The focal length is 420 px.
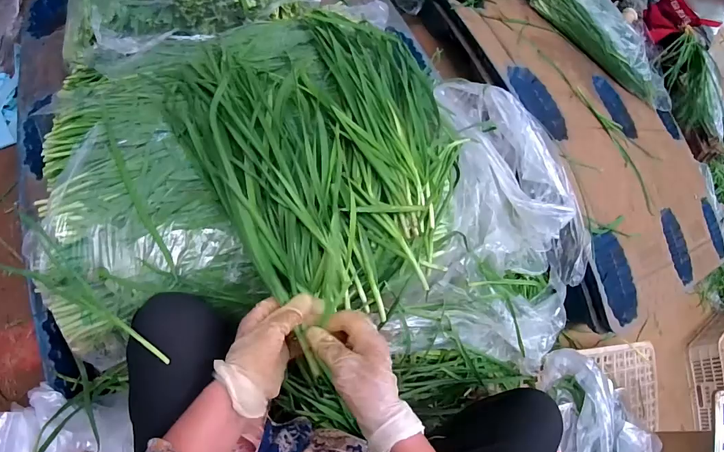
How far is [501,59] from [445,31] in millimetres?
237

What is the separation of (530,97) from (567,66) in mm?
221

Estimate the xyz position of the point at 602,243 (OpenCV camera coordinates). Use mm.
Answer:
(627, 13, 970)

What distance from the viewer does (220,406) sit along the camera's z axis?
0.333m

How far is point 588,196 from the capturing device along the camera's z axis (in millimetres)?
960

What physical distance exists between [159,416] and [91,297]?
160 mm

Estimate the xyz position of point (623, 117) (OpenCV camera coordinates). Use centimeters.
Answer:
(85.2, -39.1, 115.2)

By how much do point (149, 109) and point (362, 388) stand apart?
1.481 feet

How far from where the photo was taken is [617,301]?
0.960 meters

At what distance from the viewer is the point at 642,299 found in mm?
888

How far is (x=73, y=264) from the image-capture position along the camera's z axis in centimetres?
42.0

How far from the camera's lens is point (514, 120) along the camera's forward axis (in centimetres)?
80.9

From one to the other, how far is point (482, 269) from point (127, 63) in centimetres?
64.9

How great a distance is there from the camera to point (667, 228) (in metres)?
1.065

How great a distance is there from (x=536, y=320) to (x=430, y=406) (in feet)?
0.854

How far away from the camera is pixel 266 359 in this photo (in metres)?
0.363

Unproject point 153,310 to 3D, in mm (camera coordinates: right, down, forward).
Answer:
(-221, 85, 404)

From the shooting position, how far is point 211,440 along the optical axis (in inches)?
12.54
